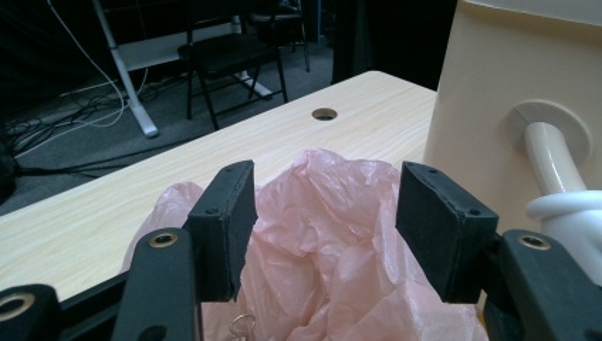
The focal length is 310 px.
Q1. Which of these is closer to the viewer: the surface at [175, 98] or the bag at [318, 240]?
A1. Pretty sure it's the bag at [318, 240].

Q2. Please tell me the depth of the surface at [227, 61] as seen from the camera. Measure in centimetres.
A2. About 141 cm from the camera.

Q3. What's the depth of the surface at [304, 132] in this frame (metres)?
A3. That's 0.55 m.

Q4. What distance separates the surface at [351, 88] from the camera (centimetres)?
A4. The camera is 69 cm from the surface at [351, 88].

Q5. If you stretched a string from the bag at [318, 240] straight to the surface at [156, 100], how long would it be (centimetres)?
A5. They're about 210 cm apart.

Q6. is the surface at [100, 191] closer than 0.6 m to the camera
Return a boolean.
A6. true

